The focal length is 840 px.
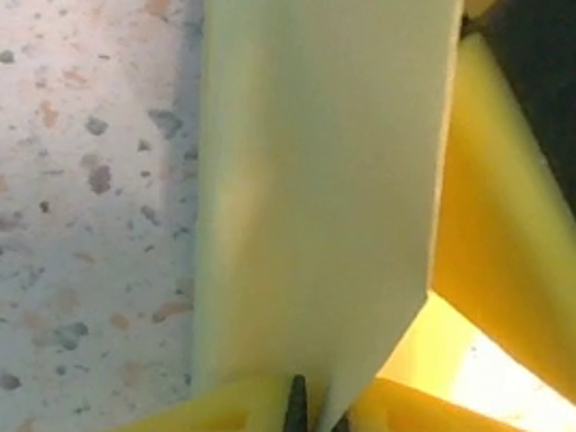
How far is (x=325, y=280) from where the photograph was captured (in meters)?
0.096

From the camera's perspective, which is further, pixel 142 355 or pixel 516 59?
pixel 142 355

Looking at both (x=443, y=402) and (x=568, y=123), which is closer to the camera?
(x=568, y=123)

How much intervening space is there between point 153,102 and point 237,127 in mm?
10

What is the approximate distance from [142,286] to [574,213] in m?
0.056

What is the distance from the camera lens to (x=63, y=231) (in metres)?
0.096

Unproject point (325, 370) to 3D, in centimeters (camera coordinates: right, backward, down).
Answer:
(0.4, -9.5, 1.7)

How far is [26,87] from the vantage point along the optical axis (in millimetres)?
93

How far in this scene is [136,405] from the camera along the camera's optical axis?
3.99 inches

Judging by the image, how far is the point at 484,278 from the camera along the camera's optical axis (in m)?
0.072

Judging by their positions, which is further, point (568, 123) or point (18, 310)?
point (18, 310)

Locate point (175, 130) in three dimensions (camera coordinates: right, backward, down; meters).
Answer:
(-0.013, -0.095, -0.010)

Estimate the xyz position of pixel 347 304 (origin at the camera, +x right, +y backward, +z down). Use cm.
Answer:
(0.7, -9.6, 1.0)

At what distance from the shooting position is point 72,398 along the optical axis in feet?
0.330

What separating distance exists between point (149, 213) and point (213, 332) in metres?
0.015

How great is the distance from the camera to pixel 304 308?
0.316ft

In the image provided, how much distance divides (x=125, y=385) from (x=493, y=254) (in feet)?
0.167

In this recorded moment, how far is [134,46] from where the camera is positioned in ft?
0.306

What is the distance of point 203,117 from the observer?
9.4 cm

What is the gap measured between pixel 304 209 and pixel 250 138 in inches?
0.40

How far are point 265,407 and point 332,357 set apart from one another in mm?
15
